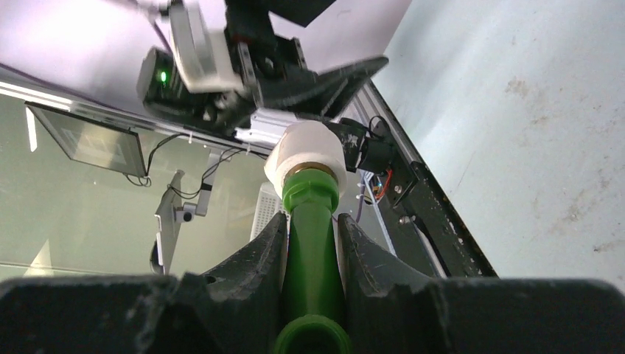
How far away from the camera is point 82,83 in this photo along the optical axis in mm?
751

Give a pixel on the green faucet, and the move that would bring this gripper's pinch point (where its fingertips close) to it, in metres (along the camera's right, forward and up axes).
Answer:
(313, 243), offset (0.000, -0.033, -0.006)

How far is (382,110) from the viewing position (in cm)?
69.4

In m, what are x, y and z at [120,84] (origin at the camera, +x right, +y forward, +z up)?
(-0.473, 0.763, 0.226)

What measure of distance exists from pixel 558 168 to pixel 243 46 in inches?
13.32

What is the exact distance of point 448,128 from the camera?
0.491 metres

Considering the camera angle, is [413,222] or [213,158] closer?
[413,222]

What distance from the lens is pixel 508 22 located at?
16.86 inches

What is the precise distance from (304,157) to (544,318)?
5.06 inches

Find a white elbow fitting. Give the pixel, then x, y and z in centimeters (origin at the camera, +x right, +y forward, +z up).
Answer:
(306, 151), at (-0.4, 15.4, 1.3)

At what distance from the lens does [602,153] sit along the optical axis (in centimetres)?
29.2

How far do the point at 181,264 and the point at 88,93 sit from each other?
40.77 inches

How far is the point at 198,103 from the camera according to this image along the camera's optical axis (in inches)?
13.06

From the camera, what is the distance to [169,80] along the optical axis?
12.00 inches

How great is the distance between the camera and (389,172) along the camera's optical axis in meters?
0.592

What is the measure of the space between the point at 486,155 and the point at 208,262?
1487 millimetres

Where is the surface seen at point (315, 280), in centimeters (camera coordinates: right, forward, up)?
(0.0, 10.3, -3.4)

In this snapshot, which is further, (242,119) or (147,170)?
(147,170)
